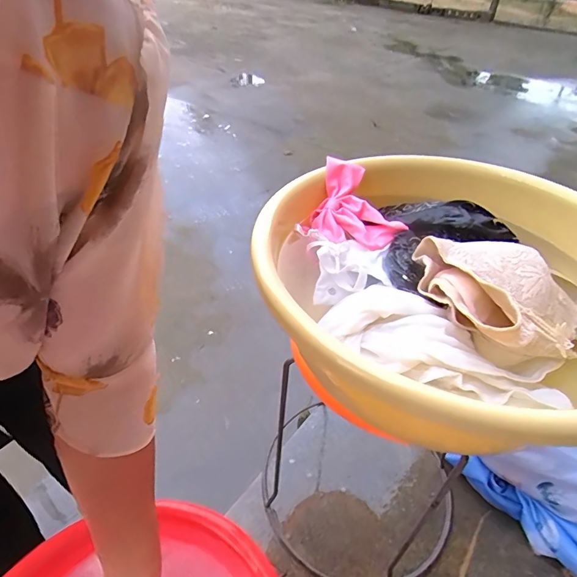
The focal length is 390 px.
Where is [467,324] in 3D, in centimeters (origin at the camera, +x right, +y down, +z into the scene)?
(15.5, 3.2, 34.3)

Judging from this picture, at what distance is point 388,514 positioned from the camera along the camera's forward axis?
2.344ft

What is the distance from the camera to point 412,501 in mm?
720

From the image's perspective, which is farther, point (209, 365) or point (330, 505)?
point (209, 365)

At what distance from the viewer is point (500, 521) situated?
0.703 m

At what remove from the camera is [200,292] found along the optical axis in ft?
5.442

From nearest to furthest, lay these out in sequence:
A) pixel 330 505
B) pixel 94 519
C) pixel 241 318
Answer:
pixel 94 519
pixel 330 505
pixel 241 318

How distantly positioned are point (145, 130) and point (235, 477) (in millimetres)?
1251

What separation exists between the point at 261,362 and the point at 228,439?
0.908 feet

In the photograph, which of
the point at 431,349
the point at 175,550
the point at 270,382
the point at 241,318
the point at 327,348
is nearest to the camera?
the point at 327,348

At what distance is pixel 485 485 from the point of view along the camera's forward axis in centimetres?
70.9

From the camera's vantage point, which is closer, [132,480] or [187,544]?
[132,480]

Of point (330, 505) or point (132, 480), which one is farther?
point (330, 505)

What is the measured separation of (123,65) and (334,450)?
2.477 feet

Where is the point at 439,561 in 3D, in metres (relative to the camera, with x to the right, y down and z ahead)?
(0.252, 0.455, 0.659)

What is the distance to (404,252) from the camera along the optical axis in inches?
16.58

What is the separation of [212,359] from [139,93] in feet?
4.295

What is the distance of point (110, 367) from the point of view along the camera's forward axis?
34.7cm

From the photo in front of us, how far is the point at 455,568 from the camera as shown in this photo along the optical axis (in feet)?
2.139

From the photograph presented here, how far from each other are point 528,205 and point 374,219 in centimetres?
19.5

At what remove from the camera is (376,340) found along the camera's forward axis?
33.1 centimetres

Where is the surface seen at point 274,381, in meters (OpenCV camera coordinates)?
(-0.047, 0.314, 1.340)

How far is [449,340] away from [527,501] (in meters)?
0.551
